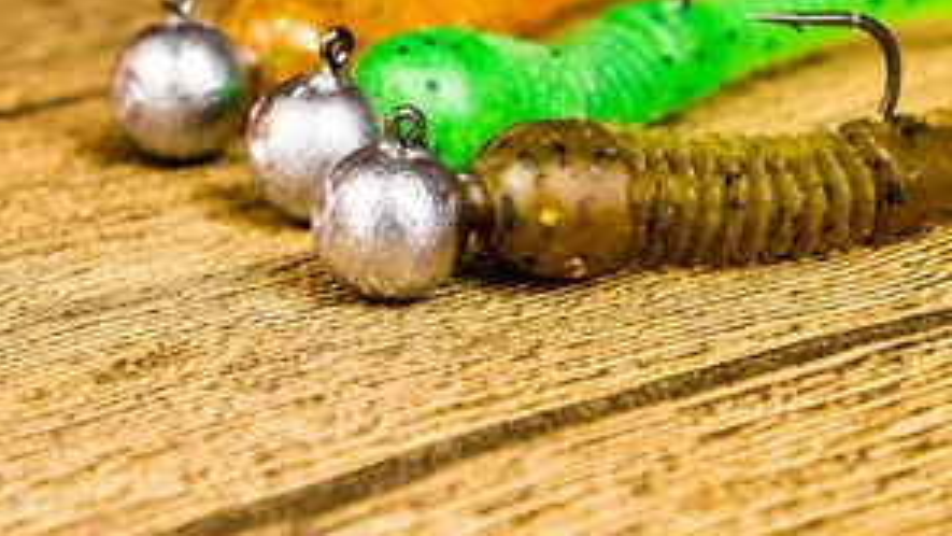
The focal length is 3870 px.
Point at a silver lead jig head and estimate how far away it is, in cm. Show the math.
Position in the image: (308, 130)
Opposite edges: (272, 205), (353, 37)
Size in the image = √((353 - 272)² + (205 - 37)²) = 187 px
Real size ≈ 1.6 cm
Distance from the camera = focal length × real size / size in the image = 3870 × 1.6 / 187 = 33.1 cm
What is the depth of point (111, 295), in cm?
32.7
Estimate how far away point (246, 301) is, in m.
0.33
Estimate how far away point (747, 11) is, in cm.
34.5
